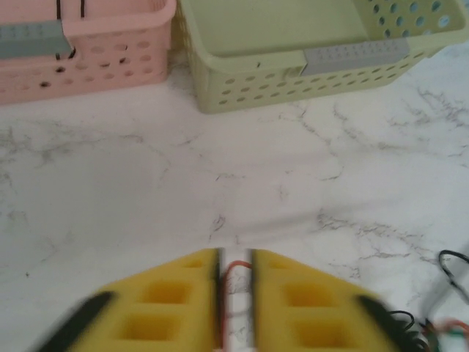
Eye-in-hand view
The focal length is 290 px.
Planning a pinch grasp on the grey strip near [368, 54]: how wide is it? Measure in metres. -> 0.015 m
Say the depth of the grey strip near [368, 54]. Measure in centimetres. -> 18.5 cm
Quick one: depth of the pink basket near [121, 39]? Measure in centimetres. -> 18.0 cm
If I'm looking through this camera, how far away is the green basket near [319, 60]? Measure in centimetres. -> 17.6 cm
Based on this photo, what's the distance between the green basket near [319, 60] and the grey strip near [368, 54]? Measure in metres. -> 0.037 m
